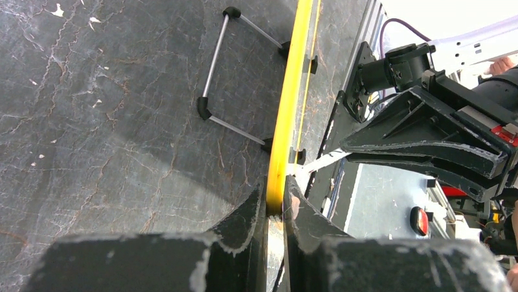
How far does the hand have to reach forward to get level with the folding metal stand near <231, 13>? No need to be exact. ~11 in.
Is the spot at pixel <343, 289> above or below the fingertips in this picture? Below.
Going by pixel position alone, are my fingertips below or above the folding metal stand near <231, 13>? Below.
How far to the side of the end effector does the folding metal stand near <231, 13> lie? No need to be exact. Left 2 in.
